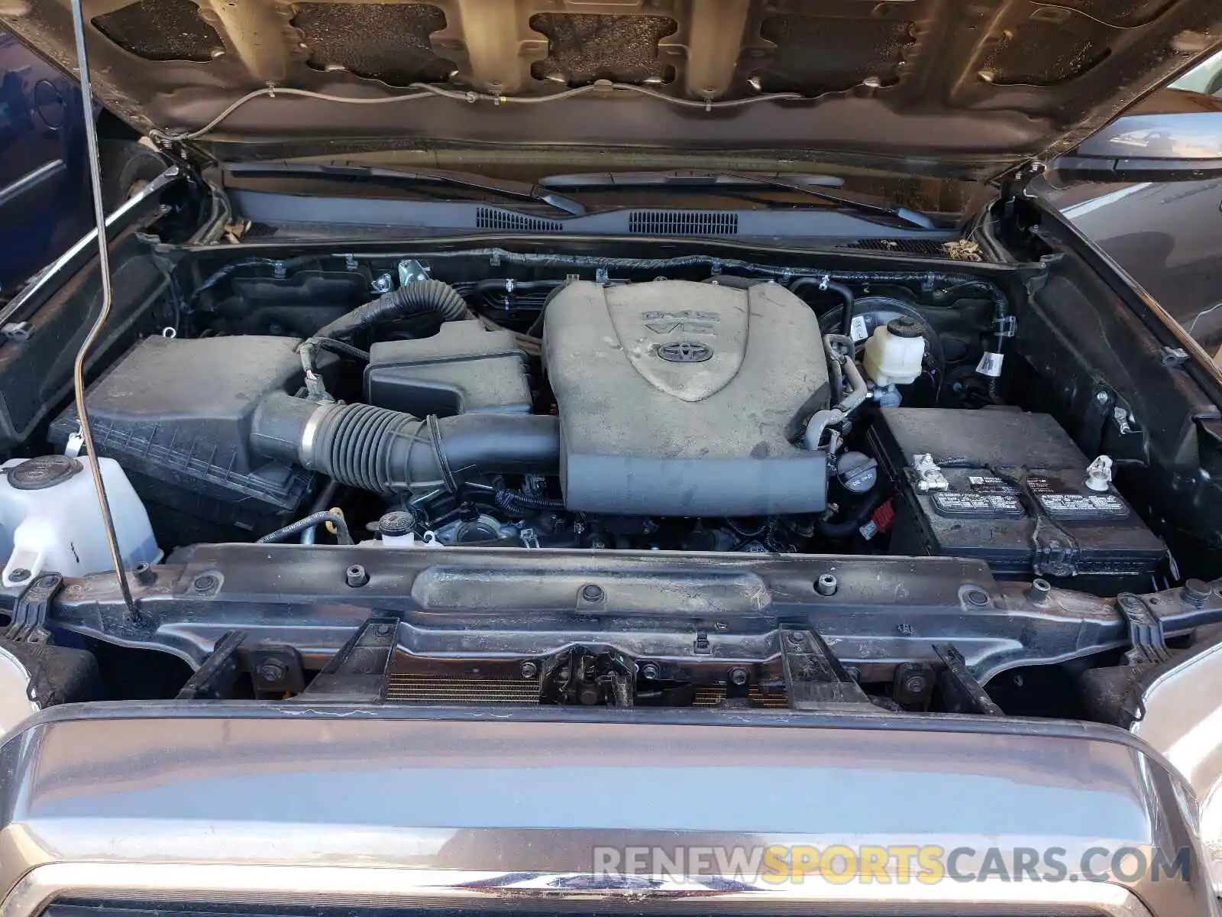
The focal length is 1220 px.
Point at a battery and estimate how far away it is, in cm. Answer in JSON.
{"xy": [1008, 498], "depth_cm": 136.5}
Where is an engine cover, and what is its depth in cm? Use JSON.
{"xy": [687, 397], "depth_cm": 136.3}
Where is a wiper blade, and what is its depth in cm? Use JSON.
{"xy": [749, 180], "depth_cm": 183.7}
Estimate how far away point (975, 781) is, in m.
0.961
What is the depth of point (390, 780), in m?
0.948
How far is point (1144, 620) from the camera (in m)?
1.166
